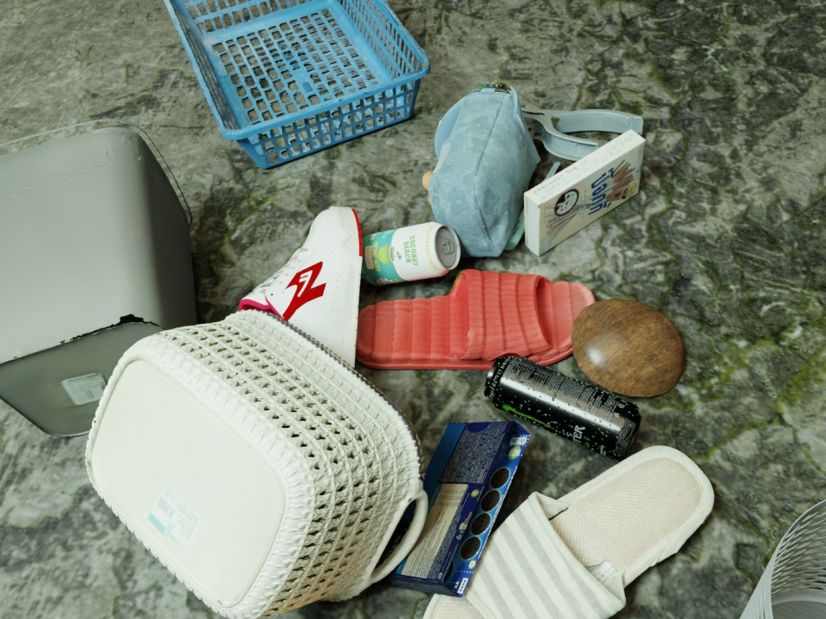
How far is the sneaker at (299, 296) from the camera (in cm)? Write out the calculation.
Edges: (348, 207), (348, 365)
True size parallel to the image plane ~ 15.3 cm
Size in the image = 365 - 207 = 158 px
Focal length ~ 790 px
Depth = focal length * true size / size in the image = 790 * 15.3 / 158 = 76.5 cm
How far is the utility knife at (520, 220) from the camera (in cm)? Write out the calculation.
Edges: (555, 161), (508, 251)
True size parallel to the image plane ~ 11.3 cm
Size in the image = sqrt((555 - 508)**2 + (251 - 161)**2) = 102 px
Depth = focal length * true size / size in the image = 790 * 11.3 / 102 = 87.5 cm
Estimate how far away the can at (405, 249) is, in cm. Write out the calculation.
Edges: (363, 261), (460, 246)
True size parallel to the image plane ~ 10.1 cm
Size in the image = sqrt((460 - 363)**2 + (261 - 246)**2) = 98 px
Depth = focal length * true size / size in the image = 790 * 10.1 / 98 = 81.4 cm
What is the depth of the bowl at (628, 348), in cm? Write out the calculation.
Edges: (572, 348), (685, 348)
True size parallel to the image plane ~ 10.6 cm
Size in the image = 685 - 572 = 113 px
Depth = focal length * true size / size in the image = 790 * 10.6 / 113 = 74.1 cm
